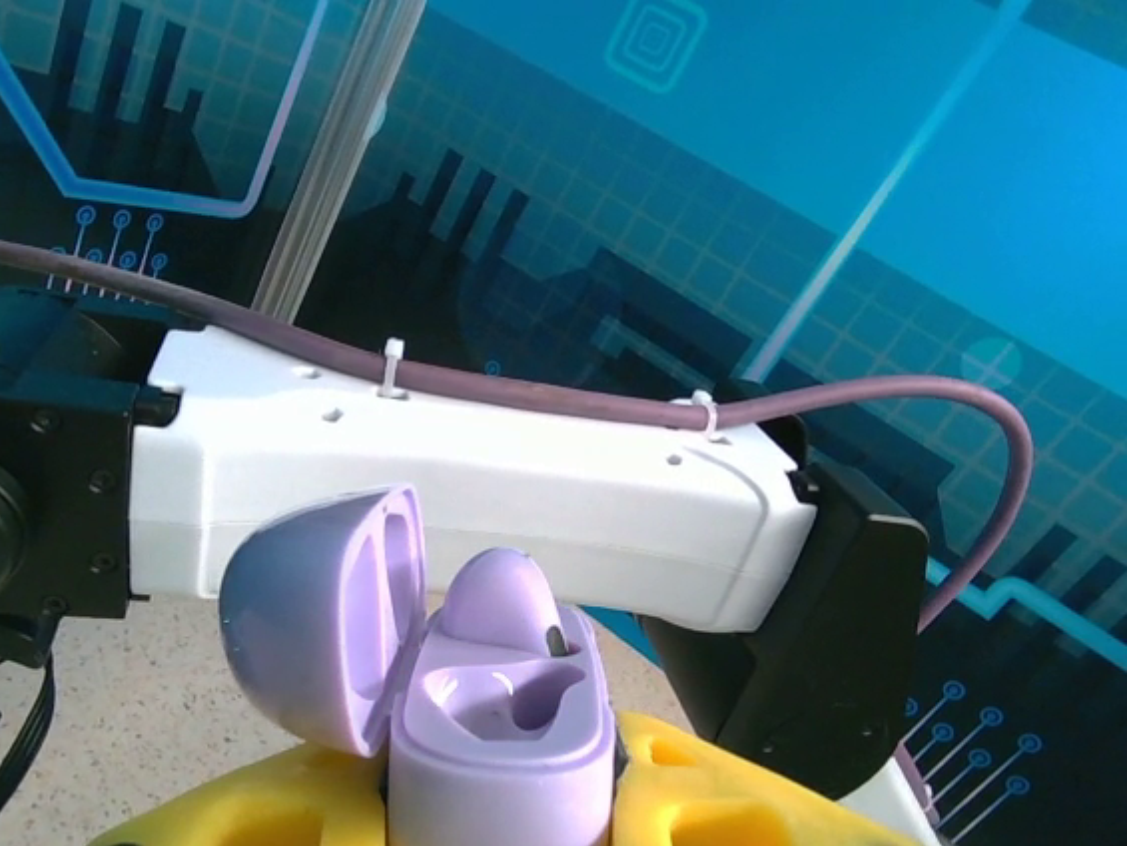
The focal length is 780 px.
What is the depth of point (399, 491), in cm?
8.7
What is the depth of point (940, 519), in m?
0.679
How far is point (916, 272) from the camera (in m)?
0.651
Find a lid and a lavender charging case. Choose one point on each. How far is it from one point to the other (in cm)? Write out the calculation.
Lid: pixel (322, 597), depth ≈ 6.7 cm
Lavender charging case: pixel (481, 699), depth ≈ 7.5 cm
Gap in the image plane ≈ 1.8 cm
Depth gap = 7.5 - 6.7 = 0.8 cm
Total distance = √(gap in the image plane² + depth gap²) = √(1.8² + 0.8²) = 2.0 cm
